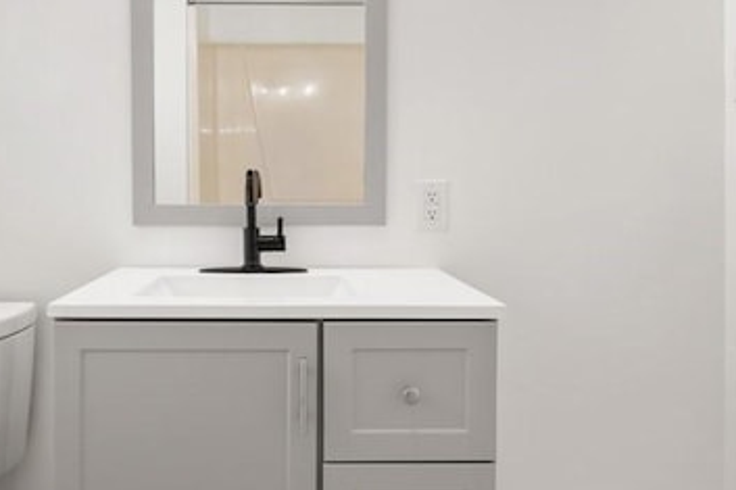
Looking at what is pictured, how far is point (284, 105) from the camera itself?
70.1 inches

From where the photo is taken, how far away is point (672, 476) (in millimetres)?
1990

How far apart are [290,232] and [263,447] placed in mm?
644

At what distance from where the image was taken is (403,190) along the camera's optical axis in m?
1.86

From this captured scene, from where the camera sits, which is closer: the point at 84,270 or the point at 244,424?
the point at 244,424

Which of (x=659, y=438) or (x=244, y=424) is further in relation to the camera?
(x=659, y=438)

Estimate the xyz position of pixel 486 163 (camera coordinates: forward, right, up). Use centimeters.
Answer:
(188, 28, 20)

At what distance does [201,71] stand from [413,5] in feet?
1.75

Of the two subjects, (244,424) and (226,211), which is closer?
(244,424)

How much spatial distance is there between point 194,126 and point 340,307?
695 mm

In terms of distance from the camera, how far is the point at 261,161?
1791 millimetres

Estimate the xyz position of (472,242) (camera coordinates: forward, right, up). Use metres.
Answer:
(1.89, 0.25, 0.01)

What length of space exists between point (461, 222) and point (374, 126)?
316mm

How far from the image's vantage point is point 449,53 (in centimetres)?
185

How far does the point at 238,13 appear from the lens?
1738 mm

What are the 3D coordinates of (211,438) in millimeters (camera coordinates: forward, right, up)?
(1307, -275, -340)

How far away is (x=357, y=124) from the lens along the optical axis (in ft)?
5.96

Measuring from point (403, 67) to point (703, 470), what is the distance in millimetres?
1221

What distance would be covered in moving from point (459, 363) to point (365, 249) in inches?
22.1

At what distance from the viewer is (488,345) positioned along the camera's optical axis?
1363 mm

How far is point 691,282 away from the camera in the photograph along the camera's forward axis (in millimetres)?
1972
